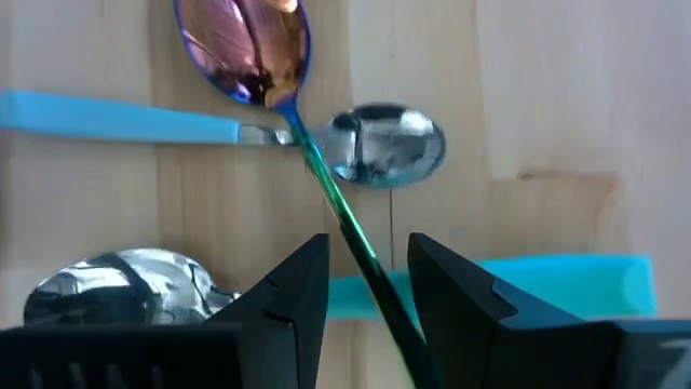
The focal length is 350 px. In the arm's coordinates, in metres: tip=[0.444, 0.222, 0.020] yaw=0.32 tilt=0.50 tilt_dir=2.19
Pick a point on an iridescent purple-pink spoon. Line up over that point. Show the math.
Iridescent purple-pink spoon: at (246, 47)
Spot straight below the gripper: (379, 255)
Offset right in the image ~ -0.041 m
Offset up in the image ~ 0.065 m
Image right, in the arm's axes = (cos(yaw), sin(yaw)) = (cos(0.32), sin(0.32)) = (0.949, 0.315)
Image up, in the arm's axes = (-sin(yaw), cos(yaw)) = (-0.315, 0.949)
Move = offset right * image right + offset up * image up = -0.041 * (0.949, 0.315) + 0.065 * (-0.315, 0.949) = (-0.059, 0.049) m
Target = tip + move = (0.444, 0.222) + (-0.059, 0.049) = (0.385, 0.271) m
Length of the move = sqrt((-0.059)**2 + 0.049**2) = 0.077 m
Lined up to begin with (within 0.02 m)? 0.077 >= 0.02, so no
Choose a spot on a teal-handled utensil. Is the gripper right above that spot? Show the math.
Teal-handled utensil: at (561, 286)
Spot straight below the gripper: (379, 255)
Offset right in the image ~ 0.051 m
Offset up in the image ~ -0.008 m
Image right, in the arm's axes = (cos(yaw), sin(yaw)) = (cos(0.32), sin(0.32)) = (0.949, 0.315)
Image up, in the arm's axes = (-sin(yaw), cos(yaw)) = (-0.315, 0.949)
Move = offset right * image right + offset up * image up = 0.051 * (0.949, 0.315) + (-0.008) * (-0.315, 0.949) = (0.051, 0.008) m
Target = tip + move = (0.444, 0.222) + (0.051, 0.008) = (0.495, 0.230) m
Length of the move = sqrt(0.051**2 + 0.008**2) = 0.052 m
Lined up (within 0.02 m)? 0.052 >= 0.02, so no
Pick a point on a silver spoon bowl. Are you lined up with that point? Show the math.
Silver spoon bowl: at (383, 146)
Spot straight below the gripper: (379, 255)
Offset right in the image ~ 0.002 m
Offset up in the image ~ 0.033 m
Image right, in the arm's axes = (cos(yaw), sin(yaw)) = (cos(0.32), sin(0.32)) = (0.949, 0.315)
Image up, in the arm's axes = (-sin(yaw), cos(yaw)) = (-0.315, 0.949)
Move = offset right * image right + offset up * image up = 0.002 * (0.949, 0.315) + 0.033 * (-0.315, 0.949) = (-0.008, 0.032) m
Target = tip + move = (0.444, 0.222) + (-0.008, 0.032) = (0.436, 0.254) m
Length of the move = sqrt((-0.008)**2 + 0.032**2) = 0.033 m
Lined up (within 0.02 m)? 0.033 >= 0.02, so no
